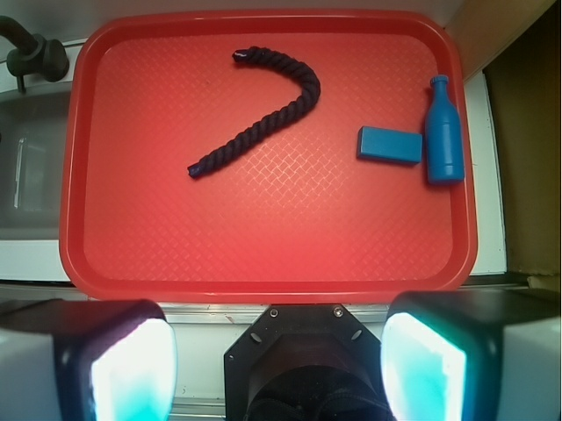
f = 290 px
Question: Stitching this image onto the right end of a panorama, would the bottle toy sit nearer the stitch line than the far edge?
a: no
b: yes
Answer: a

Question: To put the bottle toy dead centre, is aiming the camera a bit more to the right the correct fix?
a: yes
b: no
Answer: a

